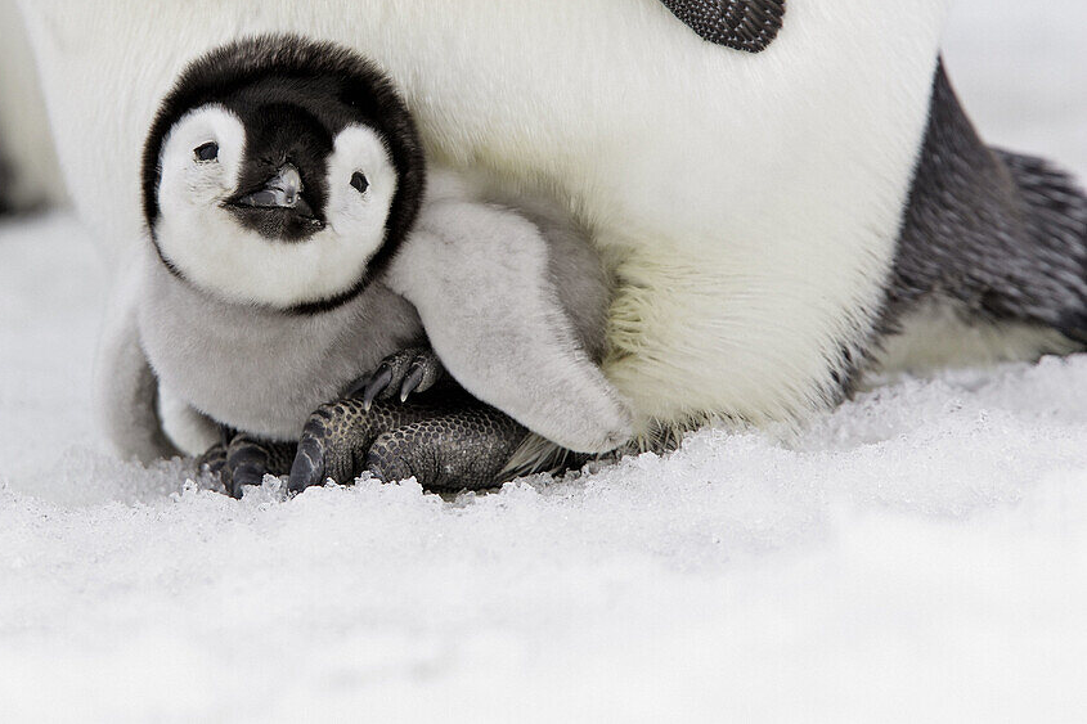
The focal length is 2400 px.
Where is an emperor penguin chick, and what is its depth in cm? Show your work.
Position in the image: (353, 283)
Edge pixels: (149, 134), (607, 448)
Apparent span = sqrt((607 - 149)^2 + (448 - 134)^2) = 555 px
Real span: about 21.0 cm
Depth = focal length * real span / apparent span = 2400 * 21.0 / 555 = 90.8 cm
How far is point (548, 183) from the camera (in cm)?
94.9
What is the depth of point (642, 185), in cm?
93.8
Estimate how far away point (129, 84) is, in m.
0.989
